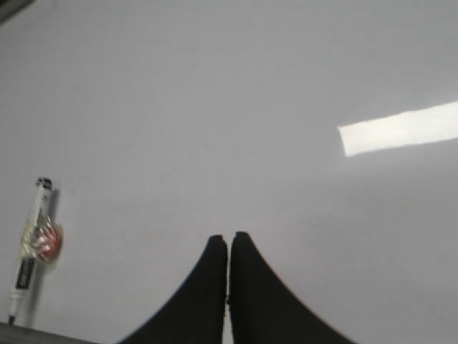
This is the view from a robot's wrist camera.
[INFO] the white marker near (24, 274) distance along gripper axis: 19 cm
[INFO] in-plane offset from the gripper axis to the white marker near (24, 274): 20 cm left and 15 cm down
